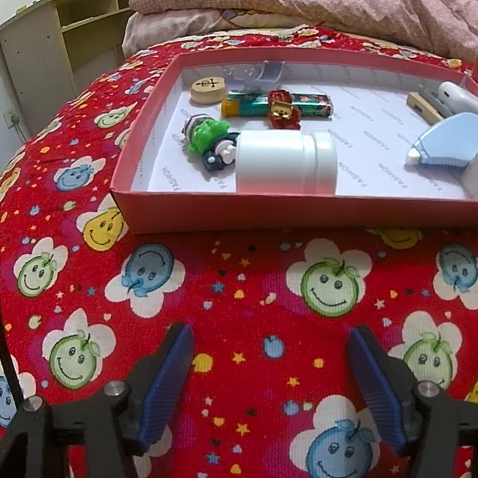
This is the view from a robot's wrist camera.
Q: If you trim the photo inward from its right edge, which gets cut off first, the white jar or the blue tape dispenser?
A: the blue tape dispenser
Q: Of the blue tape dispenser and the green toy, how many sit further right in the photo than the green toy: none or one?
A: one
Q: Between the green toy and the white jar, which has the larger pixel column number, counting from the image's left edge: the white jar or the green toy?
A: the white jar
